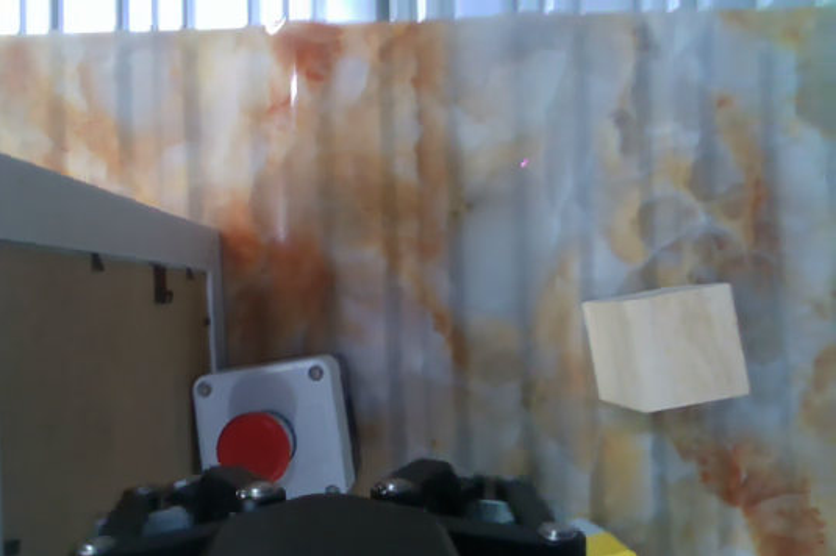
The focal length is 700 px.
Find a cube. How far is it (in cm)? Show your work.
Pixel: (664, 330)
Endpoints: (656, 291), (676, 406)
Apparent size = √((676 − 656)² + (406 − 291)²) = 117 px
True size ≈ 6.2 cm
Depth = focal length × true size ÷ apparent size = 700 × 6.2 ÷ 117 = 37.1 cm
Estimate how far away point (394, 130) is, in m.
0.437
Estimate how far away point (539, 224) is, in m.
0.437
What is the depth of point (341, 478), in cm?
34.7
